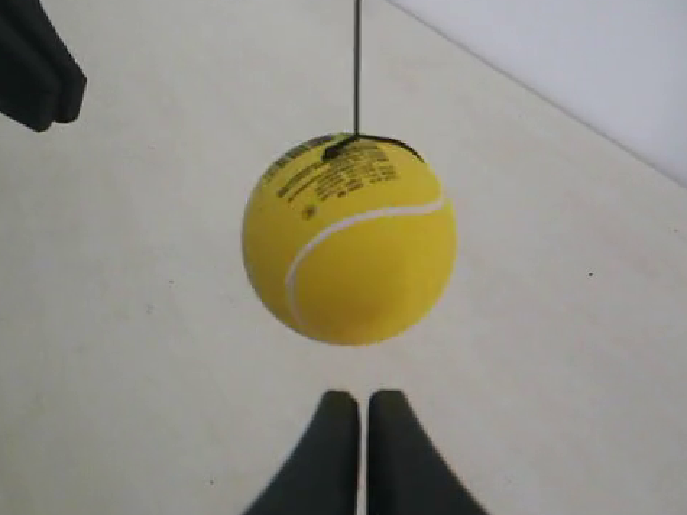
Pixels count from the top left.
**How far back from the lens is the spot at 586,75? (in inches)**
It's about 22.7 in away.

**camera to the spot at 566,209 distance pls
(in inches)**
About 19.1 in from the camera.

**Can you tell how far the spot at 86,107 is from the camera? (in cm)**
Its depth is about 54.6 cm.

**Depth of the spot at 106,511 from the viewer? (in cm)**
28.5 cm.

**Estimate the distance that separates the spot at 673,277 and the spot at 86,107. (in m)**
I get 0.429 m.

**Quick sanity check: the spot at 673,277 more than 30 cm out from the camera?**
Yes

